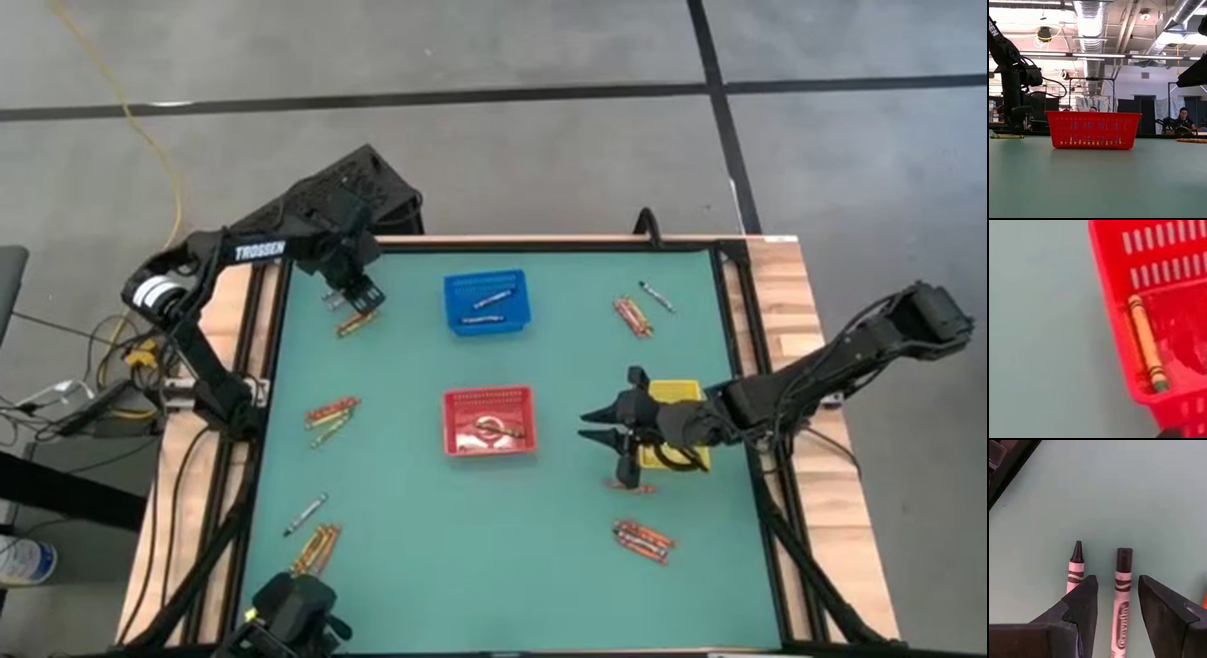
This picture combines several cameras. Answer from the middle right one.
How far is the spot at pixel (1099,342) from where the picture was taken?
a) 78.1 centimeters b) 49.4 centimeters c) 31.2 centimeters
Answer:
c
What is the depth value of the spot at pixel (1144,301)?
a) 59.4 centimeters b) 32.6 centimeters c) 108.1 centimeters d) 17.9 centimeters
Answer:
b
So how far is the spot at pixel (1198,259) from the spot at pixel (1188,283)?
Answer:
1.8 centimeters
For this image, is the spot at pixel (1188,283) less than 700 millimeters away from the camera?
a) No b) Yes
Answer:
b
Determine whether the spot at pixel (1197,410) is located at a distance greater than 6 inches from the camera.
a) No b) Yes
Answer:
b
